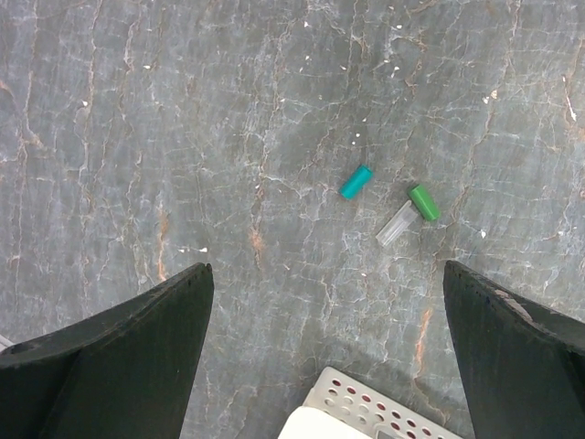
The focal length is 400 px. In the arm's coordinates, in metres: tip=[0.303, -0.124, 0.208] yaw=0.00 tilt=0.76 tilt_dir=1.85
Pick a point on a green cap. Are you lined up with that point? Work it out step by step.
Green cap: pixel (420, 197)
Going straight down, the gripper lands at: (388, 206)
Offset right in the picture ≈ 0.027 m
Offset up in the picture ≈ 0.009 m
Picture right, in the arm's axes = (cos(yaw), sin(yaw)) = (cos(0.00), sin(0.00)) = (1.000, 0.000)
Picture up, in the arm's axes = (-sin(yaw), cos(yaw)) = (0.000, 1.000)
Move = offset right × picture right + offset up × picture up = 0.027 × (1.000, 0.000) + 0.009 × (0.000, 1.000) = (0.027, 0.009) m
Target = tip + move = (0.303, -0.124) + (0.027, 0.009) = (0.330, -0.115) m
Distance to move = √(0.027² + 0.009²) = 0.028 m
Lined up (within 0.02 m)? 0.028 ≥ 0.02, so no
